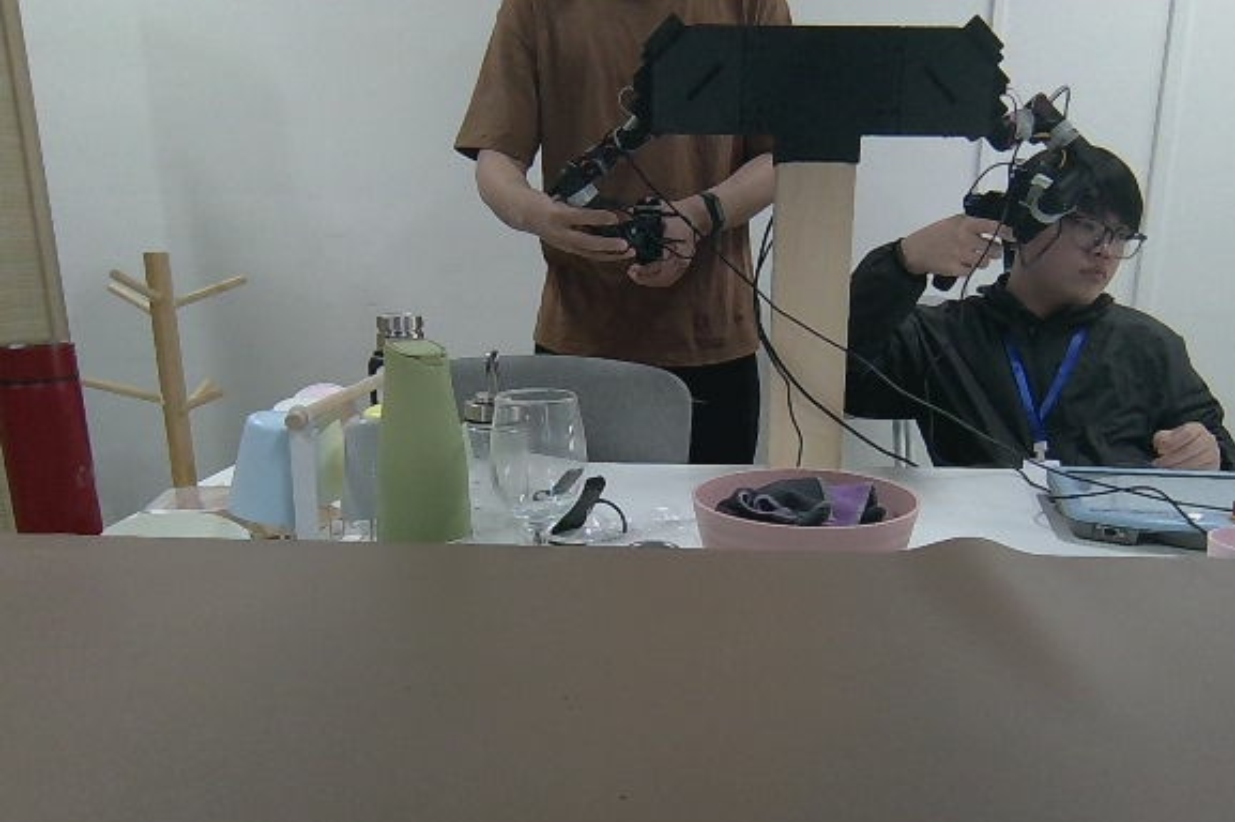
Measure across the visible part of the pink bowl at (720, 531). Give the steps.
Physical span ≈ 20.2 cm
Edge pixels: (694, 510), (917, 510)
Apparent span = 917 - 694 = 223 px
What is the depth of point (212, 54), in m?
2.378
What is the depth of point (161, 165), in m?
2.456
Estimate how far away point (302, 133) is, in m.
2.440
